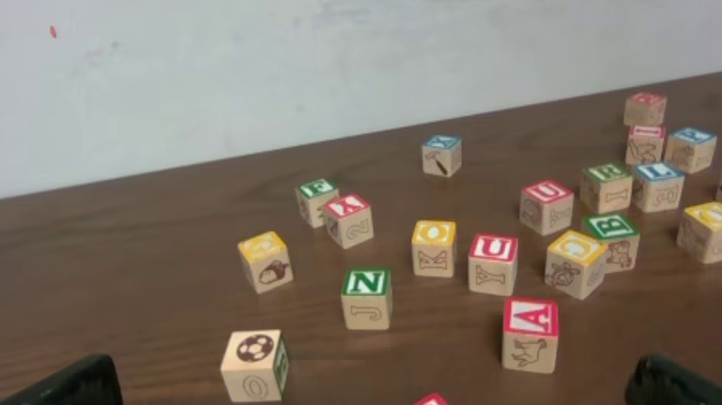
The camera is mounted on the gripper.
The distance between the lens and the plain pale wall at pixel (x=332, y=21) is 57.4 centimetres.
The distance between the lens and point (x=121, y=372) is 34.3 centimetres.
The distance between the lens and point (x=595, y=238) is 36.0 centimetres.
The distance between the lens and point (x=230, y=351) is 30.6 centimetres.
The distance between the lens and point (x=483, y=15) is 59.6 centimetres.
The distance between the lens and point (x=652, y=396) is 8.1 centimetres.
